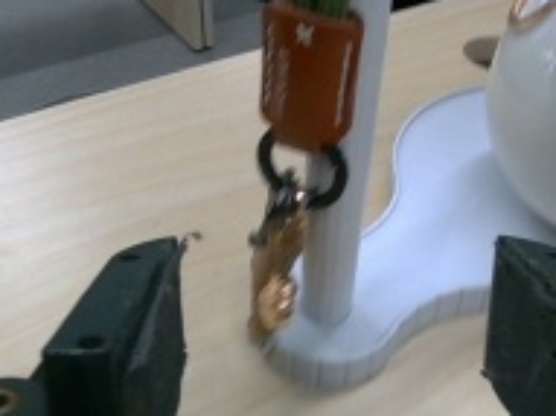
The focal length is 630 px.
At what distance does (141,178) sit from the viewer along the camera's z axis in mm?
319

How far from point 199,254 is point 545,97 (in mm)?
153

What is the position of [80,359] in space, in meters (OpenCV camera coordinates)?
(-0.022, 0.017, 0.069)

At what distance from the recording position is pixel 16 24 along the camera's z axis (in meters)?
1.86

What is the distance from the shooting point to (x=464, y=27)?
44.9 centimetres

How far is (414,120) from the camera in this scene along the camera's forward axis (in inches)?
13.19

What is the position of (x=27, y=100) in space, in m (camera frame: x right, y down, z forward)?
(-0.607, -0.260, 1.559)

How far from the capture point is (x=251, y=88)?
384 millimetres

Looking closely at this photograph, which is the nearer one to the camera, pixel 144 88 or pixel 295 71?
pixel 295 71

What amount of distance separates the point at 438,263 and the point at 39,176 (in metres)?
0.20

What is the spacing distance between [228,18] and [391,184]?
164.2cm

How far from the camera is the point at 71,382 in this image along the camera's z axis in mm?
70

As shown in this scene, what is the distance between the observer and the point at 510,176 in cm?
25.8

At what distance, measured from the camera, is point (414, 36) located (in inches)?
17.19

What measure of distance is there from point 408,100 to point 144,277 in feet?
1.03

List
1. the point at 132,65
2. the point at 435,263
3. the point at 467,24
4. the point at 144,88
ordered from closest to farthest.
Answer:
the point at 435,263
the point at 144,88
the point at 467,24
the point at 132,65

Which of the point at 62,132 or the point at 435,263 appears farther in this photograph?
the point at 62,132
